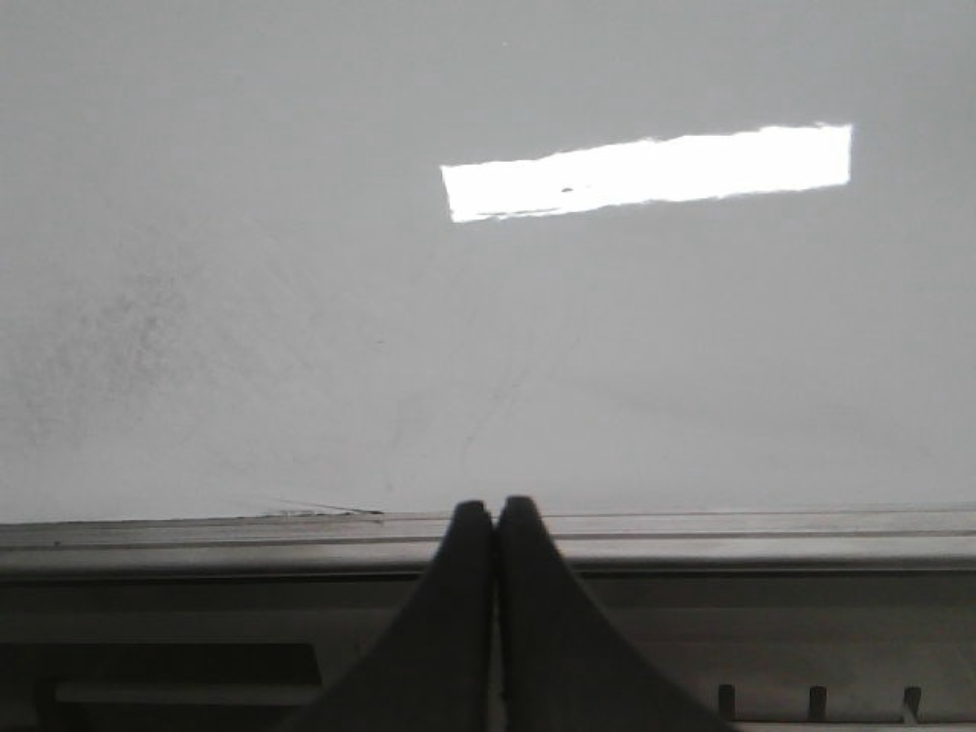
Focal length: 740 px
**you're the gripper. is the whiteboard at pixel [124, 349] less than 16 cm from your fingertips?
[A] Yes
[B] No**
B

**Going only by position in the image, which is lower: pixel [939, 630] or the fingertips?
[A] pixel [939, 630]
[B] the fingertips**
A

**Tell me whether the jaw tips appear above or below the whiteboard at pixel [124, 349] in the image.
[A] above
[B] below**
B

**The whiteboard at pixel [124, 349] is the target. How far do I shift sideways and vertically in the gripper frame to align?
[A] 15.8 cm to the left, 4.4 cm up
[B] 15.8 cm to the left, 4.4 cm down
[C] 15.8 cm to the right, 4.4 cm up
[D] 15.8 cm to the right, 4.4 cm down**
B

